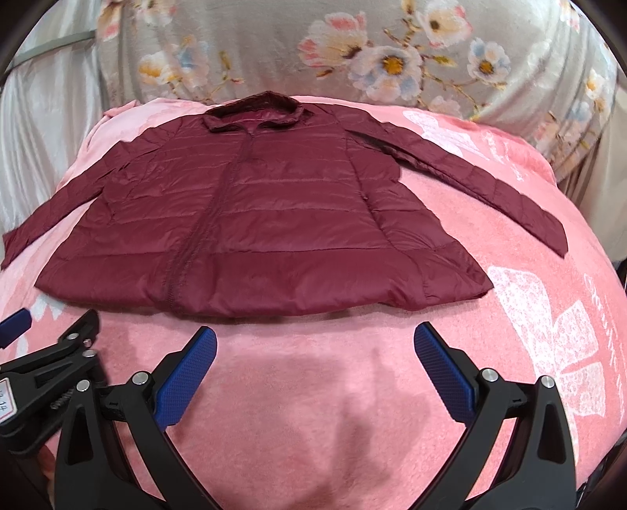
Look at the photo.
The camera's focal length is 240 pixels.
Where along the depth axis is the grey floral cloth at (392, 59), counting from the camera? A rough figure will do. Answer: That's 19 in.
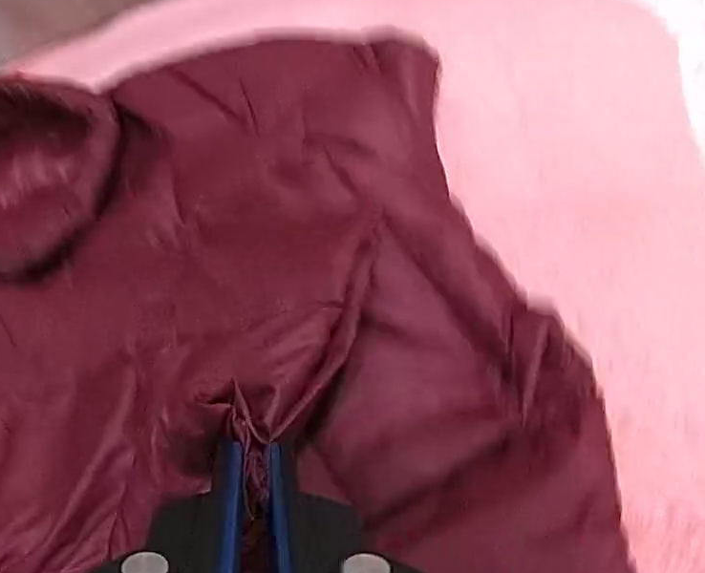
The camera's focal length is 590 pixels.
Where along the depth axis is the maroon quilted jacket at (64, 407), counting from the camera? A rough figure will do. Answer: That's 7 in.
